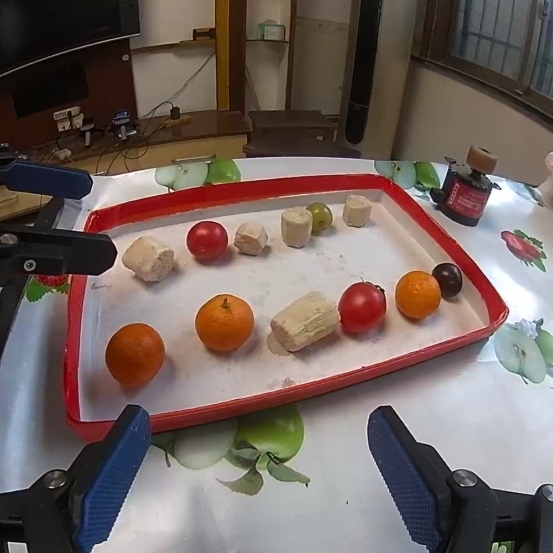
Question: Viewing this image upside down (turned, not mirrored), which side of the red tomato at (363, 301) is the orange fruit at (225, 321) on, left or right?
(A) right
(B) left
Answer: A

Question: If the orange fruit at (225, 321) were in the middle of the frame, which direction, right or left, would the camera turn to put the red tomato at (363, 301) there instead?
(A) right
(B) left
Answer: A

